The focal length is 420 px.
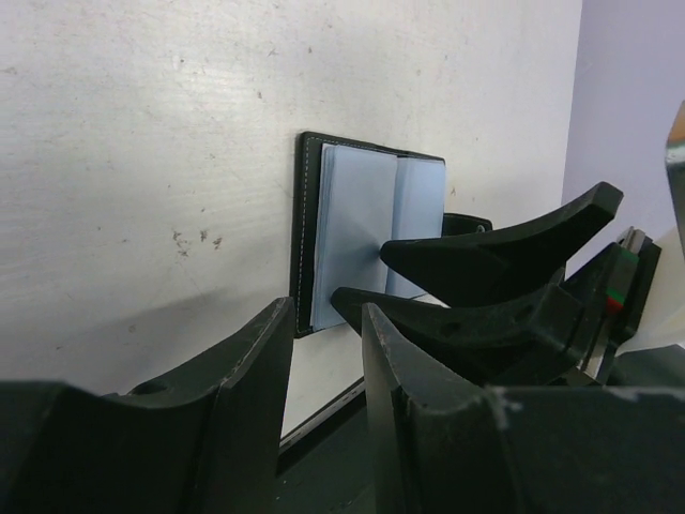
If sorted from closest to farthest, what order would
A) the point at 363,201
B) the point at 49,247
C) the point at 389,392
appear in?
the point at 389,392 < the point at 49,247 < the point at 363,201

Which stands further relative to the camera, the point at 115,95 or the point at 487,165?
the point at 487,165

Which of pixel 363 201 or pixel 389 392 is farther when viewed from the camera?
pixel 363 201

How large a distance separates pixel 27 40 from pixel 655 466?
0.157 m

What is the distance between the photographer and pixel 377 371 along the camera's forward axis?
9.3cm

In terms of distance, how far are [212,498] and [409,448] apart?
0.122 feet

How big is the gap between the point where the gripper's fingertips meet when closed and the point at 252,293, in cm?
5.7

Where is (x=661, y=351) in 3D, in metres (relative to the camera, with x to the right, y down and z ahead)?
(0.122, 0.034, 0.158)

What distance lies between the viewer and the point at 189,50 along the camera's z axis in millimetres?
152

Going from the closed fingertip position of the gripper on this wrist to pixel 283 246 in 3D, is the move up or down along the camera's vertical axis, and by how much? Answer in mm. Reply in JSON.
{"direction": "up", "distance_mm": 24}

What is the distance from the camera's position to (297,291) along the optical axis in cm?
21.4

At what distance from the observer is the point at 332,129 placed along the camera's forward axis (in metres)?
0.220

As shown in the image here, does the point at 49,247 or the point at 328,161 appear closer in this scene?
the point at 49,247

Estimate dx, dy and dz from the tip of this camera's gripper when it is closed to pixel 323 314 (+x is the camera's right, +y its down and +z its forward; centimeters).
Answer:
(-0.4, 1.1, 7.6)

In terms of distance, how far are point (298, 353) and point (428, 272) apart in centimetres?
8.5

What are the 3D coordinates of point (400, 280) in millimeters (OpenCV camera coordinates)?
(40, 12, 280)

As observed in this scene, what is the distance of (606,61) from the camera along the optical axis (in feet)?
2.036

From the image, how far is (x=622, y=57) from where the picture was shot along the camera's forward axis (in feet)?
1.997

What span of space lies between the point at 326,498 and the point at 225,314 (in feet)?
0.525

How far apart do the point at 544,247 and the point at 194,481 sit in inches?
6.87

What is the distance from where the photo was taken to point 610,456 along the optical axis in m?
0.031

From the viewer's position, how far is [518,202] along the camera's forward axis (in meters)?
0.493

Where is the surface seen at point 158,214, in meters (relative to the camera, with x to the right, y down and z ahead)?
(-0.066, -0.017, 0.152)

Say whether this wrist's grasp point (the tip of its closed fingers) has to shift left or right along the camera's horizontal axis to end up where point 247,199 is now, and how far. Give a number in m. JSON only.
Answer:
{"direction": "left", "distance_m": 0.035}

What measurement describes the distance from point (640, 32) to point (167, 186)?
721 millimetres

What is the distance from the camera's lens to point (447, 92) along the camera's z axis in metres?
0.313

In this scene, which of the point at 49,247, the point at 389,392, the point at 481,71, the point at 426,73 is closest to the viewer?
the point at 389,392
